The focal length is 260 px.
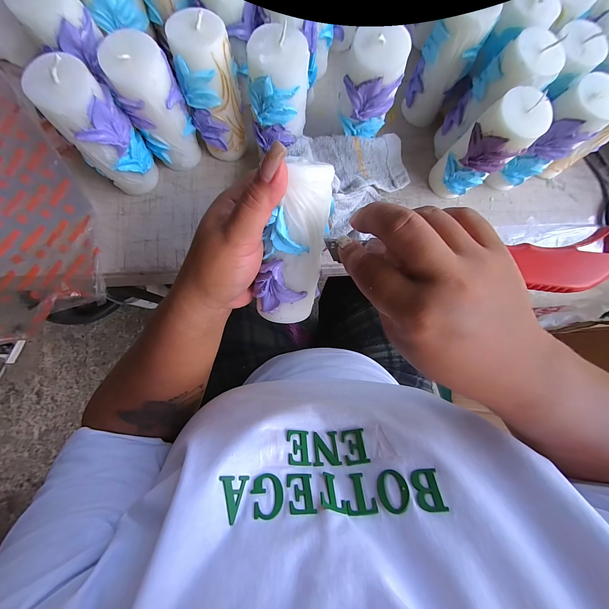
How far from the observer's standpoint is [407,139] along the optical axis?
335 mm

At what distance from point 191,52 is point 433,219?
23.0 cm

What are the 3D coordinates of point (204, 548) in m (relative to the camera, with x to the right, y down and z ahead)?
(-0.051, 0.123, 0.133)

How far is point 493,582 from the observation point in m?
0.13

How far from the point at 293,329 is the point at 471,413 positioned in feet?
1.19

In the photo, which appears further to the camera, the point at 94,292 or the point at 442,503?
the point at 94,292

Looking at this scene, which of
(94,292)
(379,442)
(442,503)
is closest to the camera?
(442,503)

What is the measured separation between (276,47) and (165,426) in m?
0.33

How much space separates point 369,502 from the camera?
16.2 centimetres

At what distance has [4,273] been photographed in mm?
275

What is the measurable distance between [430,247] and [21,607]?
0.25 m

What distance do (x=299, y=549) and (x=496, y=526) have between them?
10.8 cm

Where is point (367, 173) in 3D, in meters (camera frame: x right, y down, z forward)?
(0.075, -0.156, 0.311)

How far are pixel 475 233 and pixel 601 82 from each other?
237mm

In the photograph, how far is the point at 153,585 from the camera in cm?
11.6

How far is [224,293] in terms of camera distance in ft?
0.58

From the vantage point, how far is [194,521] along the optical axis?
0.447ft

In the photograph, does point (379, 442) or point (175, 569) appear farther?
point (379, 442)

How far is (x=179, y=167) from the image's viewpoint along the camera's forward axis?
11.56 inches

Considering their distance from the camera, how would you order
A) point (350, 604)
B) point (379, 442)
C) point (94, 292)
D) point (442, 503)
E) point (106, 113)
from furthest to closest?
point (94, 292) → point (106, 113) → point (379, 442) → point (442, 503) → point (350, 604)

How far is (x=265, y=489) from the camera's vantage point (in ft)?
0.52

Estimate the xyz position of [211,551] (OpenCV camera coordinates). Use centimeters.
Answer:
(-4.7, 12.5, 13.3)

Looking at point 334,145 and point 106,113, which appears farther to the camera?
point 334,145
